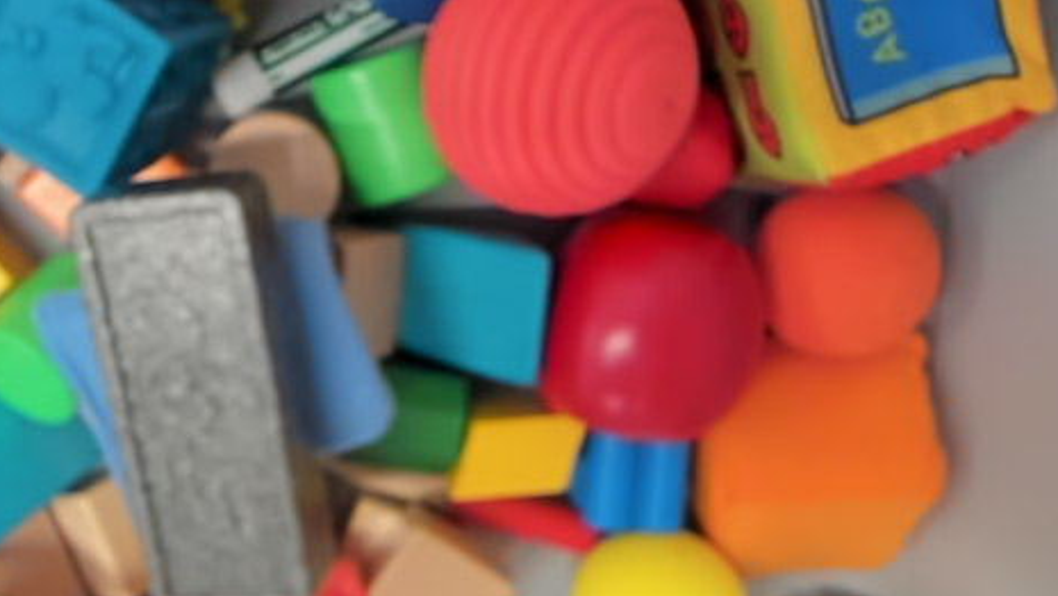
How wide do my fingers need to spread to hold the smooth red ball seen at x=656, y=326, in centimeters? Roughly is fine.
Something like 7 centimeters.
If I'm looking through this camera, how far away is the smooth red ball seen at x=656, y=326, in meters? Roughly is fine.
0.36 meters or so.
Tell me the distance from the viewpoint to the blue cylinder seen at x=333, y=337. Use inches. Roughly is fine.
Maybe 13 inches.
